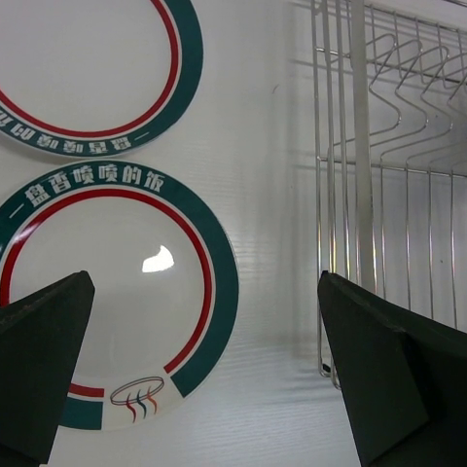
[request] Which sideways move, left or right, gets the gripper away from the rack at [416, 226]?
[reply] Left.
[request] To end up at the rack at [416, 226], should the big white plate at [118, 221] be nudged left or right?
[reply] Right.
